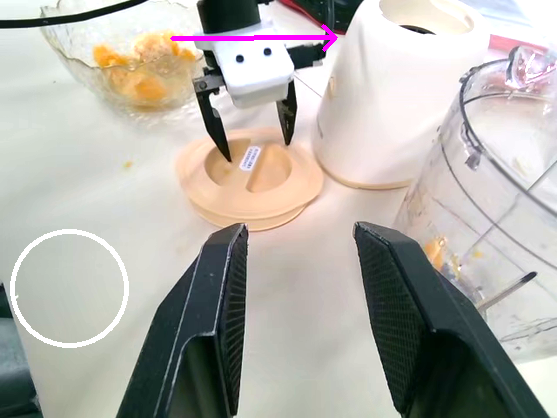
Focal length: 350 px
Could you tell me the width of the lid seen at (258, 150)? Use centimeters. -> 12.7 centimetres
